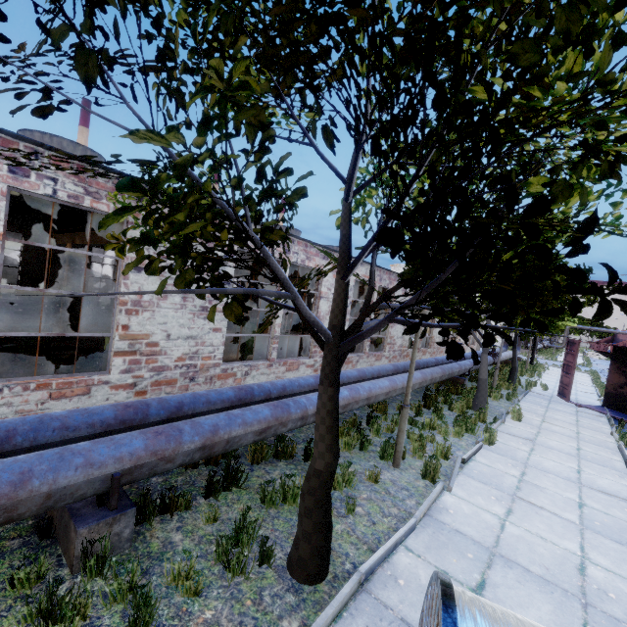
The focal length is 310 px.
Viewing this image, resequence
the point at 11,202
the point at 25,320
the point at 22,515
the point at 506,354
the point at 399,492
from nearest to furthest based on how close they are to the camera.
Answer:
1. the point at 22,515
2. the point at 399,492
3. the point at 11,202
4. the point at 25,320
5. the point at 506,354

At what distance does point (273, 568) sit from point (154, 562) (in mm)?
1358

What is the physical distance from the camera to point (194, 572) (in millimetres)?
3230

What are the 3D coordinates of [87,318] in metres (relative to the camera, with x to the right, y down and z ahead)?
(-11.59, 0.28, 16.09)

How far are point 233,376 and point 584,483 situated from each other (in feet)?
28.5

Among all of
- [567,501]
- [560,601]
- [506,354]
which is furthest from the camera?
[506,354]

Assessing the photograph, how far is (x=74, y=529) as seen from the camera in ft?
10.8

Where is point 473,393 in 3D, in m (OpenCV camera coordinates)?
(6.89, 3.44, 13.49)

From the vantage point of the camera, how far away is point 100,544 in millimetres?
3301

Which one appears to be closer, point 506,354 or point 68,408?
point 68,408

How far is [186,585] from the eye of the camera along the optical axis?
3357 mm

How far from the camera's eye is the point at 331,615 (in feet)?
10.3

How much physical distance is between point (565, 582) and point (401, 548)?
7.09 feet

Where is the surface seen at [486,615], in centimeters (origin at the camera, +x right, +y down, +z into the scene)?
(73, 128, 133)

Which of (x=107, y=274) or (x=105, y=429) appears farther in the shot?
(x=107, y=274)

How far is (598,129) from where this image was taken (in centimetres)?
227

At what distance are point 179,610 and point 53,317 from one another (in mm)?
16576

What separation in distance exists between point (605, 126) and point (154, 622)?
18.4ft

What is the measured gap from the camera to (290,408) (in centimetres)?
565

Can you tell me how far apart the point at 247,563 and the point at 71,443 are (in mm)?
2636

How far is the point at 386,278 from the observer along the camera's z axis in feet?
47.7

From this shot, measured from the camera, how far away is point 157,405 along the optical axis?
487cm
